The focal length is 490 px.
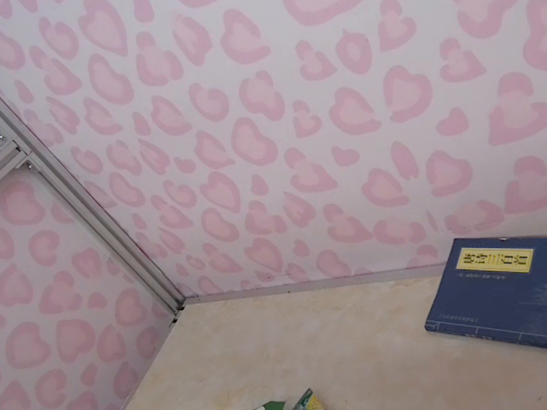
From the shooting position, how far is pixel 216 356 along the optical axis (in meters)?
0.798

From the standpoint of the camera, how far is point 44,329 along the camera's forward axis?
85.6 centimetres

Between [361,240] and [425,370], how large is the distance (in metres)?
0.221

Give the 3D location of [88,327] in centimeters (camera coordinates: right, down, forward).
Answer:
(-33.5, 21.5, 91.1)

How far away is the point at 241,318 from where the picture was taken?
83.4 cm

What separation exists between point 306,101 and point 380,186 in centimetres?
14.4

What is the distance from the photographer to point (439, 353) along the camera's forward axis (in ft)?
1.804

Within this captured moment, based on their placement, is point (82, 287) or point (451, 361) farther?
point (82, 287)

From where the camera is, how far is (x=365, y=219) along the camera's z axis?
27.06 inches

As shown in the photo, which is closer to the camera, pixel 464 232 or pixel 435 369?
pixel 435 369

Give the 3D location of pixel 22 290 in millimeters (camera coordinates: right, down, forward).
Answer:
(-414, 138, 842)

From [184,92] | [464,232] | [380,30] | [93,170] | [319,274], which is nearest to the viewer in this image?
[380,30]

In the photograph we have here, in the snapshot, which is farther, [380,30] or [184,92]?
[184,92]

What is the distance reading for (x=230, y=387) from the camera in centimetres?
72.3

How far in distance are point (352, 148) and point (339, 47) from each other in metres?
0.124

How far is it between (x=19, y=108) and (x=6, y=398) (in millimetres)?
438

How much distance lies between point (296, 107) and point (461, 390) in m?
0.368

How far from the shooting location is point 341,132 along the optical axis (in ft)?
2.022

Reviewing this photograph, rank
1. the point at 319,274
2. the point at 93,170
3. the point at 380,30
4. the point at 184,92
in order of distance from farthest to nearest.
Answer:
the point at 93,170 → the point at 319,274 → the point at 184,92 → the point at 380,30

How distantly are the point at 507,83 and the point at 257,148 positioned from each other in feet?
1.089

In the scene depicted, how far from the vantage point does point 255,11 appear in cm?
56.6

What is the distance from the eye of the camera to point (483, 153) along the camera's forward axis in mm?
550

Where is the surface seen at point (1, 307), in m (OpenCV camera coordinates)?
(-0.433, 0.159, 0.814)
